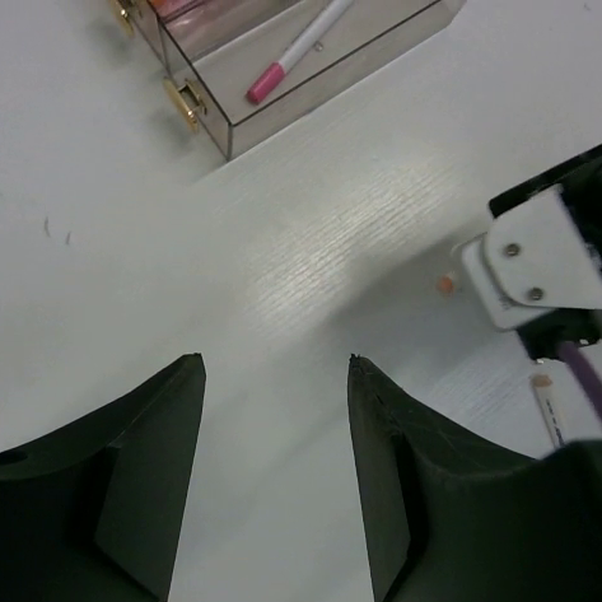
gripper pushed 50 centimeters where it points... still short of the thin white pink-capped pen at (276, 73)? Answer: No
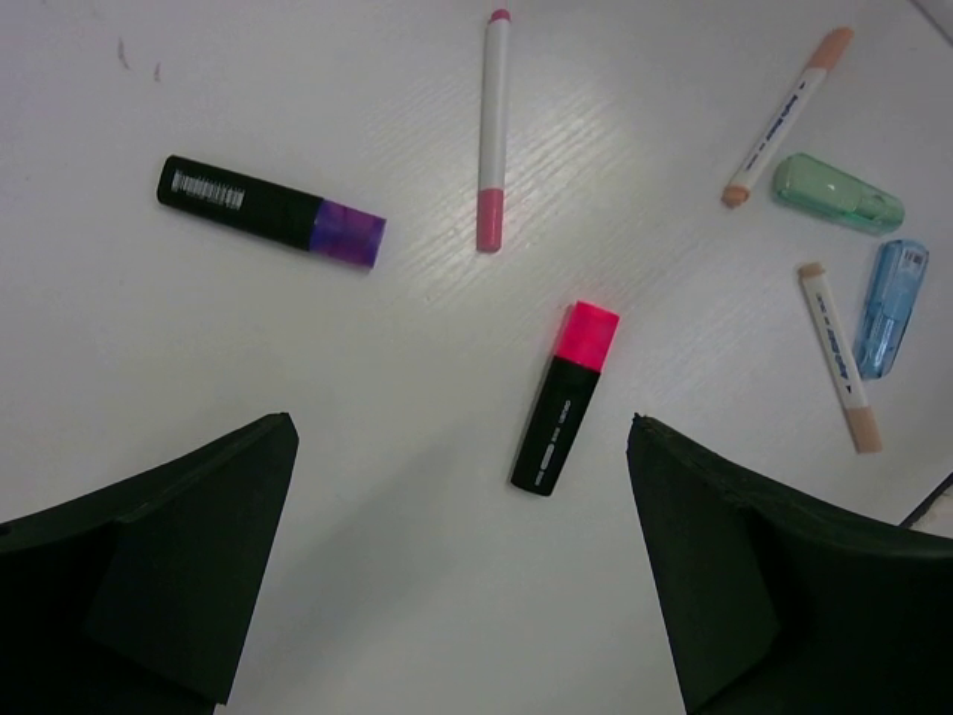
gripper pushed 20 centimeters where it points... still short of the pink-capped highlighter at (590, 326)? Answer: No
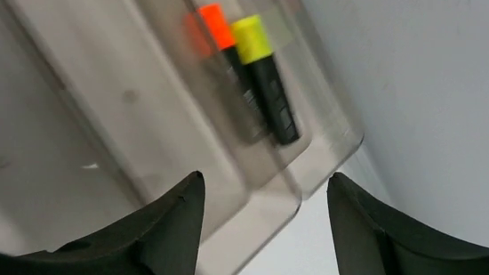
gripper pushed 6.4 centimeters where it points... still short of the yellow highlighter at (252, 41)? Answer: Yes
